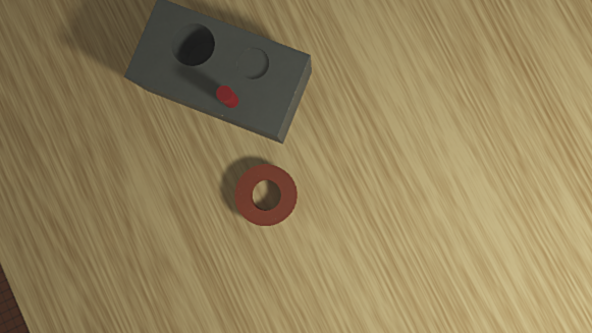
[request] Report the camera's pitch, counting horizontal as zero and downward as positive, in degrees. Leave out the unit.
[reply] 86
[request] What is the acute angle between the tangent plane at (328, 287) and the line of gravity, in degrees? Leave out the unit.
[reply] 90
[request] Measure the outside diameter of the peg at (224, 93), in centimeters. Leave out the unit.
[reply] 1.4
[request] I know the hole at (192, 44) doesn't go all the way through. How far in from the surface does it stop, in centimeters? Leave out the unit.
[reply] 6.6
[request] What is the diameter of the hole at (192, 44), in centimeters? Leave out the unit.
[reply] 4.2
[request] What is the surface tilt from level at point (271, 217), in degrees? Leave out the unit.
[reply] 0
